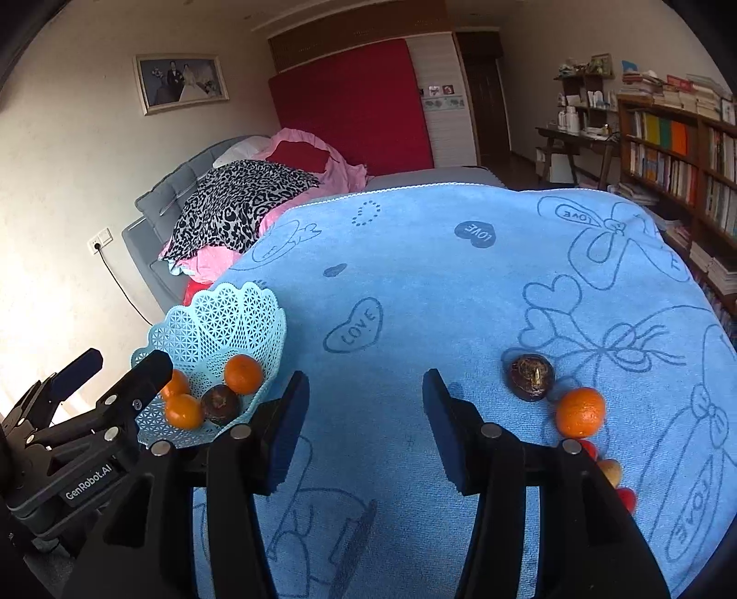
Depth of the spot at (x=394, y=90) from the viewer? Answer in feet. No need to be exact. Leave out the unit. 9
From where the camera stands, is the spot at (x=352, y=189) or the spot at (x=382, y=62) closer? spot at (x=352, y=189)
Could you work out the distance between the spot at (x=447, y=485) and the spot at (x=382, y=62)? Answer in feet. No need to be exact. Leave out the unit. 12
Which of the two, the spot at (x=184, y=192) or the spot at (x=268, y=115), is further from the camera? spot at (x=268, y=115)
Please determine how far apart the spot at (x=394, y=90) and the spot at (x=542, y=133) are. Answer in feet. No need to be exact. Leave out the unit. 6
Tell me the distance from the viewpoint to the spot at (x=542, y=133). Answer in feet. No need to be exact. Leave out the unit. 7
